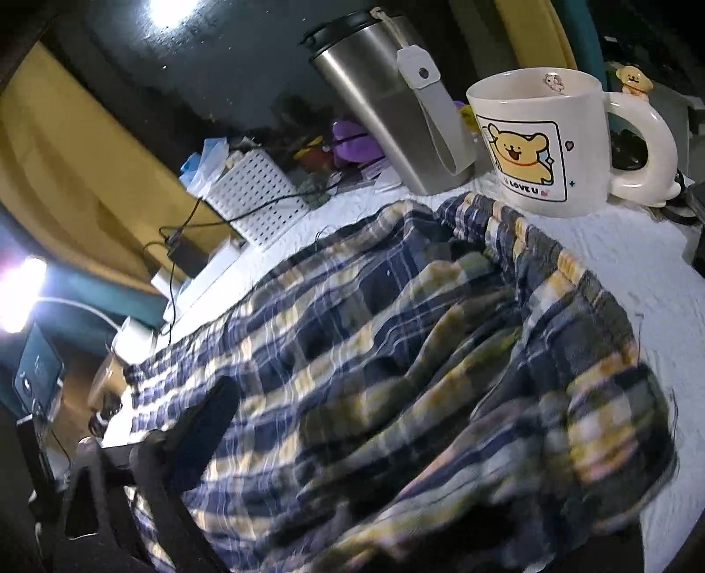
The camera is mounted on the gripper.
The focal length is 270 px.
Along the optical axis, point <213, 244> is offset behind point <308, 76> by 9.9 cm.
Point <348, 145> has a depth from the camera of 27.4 cm.
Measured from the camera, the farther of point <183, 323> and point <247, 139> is point <183, 323>.
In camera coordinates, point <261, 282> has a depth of 19.8 cm.
